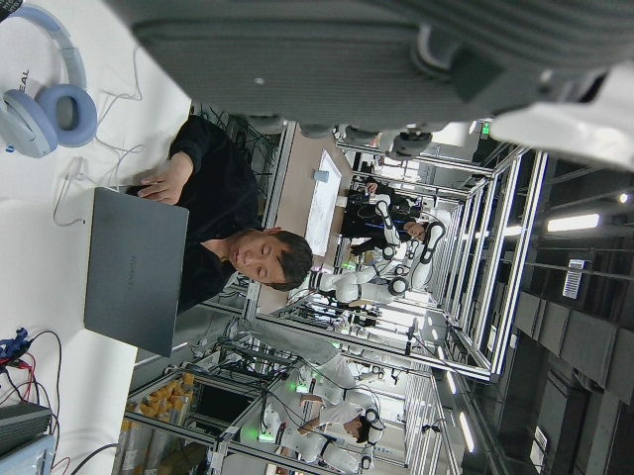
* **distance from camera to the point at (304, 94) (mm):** 99
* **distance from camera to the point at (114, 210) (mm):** 916
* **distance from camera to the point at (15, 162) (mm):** 748
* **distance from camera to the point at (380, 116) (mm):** 105
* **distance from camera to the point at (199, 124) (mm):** 1116
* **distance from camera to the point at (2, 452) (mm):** 815
